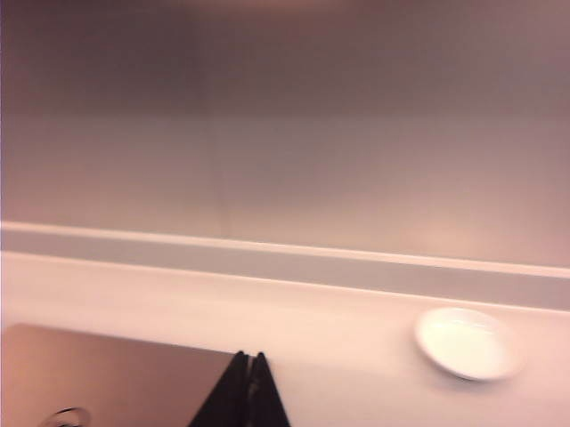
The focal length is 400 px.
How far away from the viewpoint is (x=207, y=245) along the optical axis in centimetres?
58.2

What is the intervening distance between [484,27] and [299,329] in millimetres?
380

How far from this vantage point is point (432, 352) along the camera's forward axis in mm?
431

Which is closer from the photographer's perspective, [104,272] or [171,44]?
[171,44]

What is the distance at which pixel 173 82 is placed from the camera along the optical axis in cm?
49.3

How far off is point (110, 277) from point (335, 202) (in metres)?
0.36

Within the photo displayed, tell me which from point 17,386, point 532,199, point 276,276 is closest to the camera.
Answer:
point 17,386

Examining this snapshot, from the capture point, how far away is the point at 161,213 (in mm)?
593

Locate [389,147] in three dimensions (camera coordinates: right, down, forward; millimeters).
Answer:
(116, -76, 474)

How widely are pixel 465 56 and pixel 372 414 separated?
14.32 inches

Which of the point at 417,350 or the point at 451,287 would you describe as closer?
the point at 417,350

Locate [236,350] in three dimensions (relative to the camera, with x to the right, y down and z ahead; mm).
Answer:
(-61, 158, 464)

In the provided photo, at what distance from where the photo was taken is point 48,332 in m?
0.47

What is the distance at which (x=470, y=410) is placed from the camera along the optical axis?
382mm

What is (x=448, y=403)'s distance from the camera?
0.39 m

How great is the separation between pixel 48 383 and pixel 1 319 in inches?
7.43

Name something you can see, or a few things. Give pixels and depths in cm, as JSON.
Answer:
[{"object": "small white dish", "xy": [466, 342], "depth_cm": 45.3}]

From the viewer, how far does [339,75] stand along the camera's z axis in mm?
447
